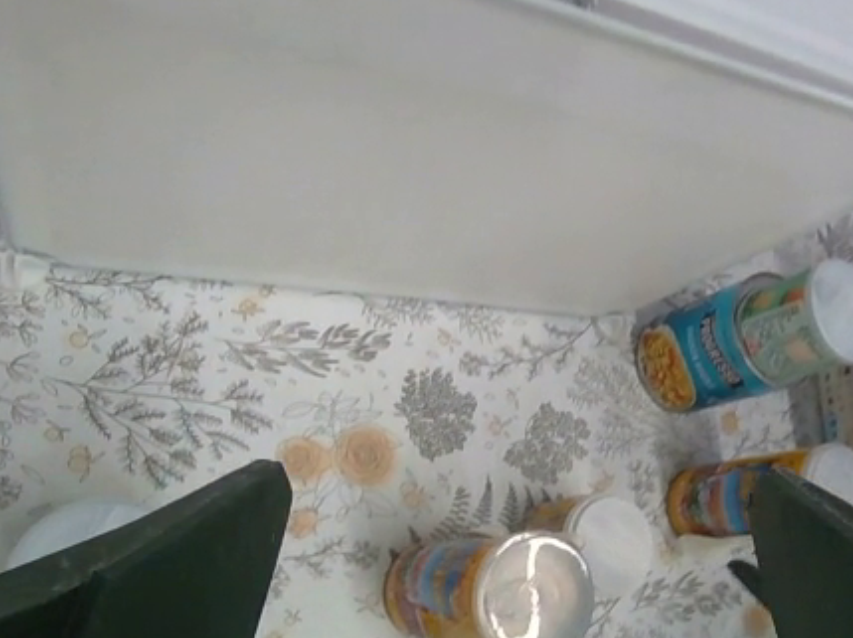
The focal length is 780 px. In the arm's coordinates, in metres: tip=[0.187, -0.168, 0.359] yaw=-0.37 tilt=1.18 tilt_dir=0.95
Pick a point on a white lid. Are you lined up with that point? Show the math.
White lid: at (850, 311)
Spot straight below the gripper: (211, 544)
Error right in the image ≈ 0.338 m
Error up in the image ≈ 0.145 m
Image right, in the arm's axes = (cos(yaw), sin(yaw)) = (cos(-0.37), sin(-0.37)) = (0.932, -0.362)
Image up, in the arm's axes = (-sin(yaw), cos(yaw)) = (0.362, 0.932)
Move = error right · image right + error up · image up = 0.338 · (0.932, -0.362) + 0.145 · (0.362, 0.932) = (0.368, 0.013) m
New position = tip + move = (0.187, -0.168) + (0.368, 0.013) = (0.555, -0.155) m
Distance to move = √(0.368² + 0.013²) = 0.368 m
Lined up (within 0.02 m)? 0.368 ≥ 0.02, so no
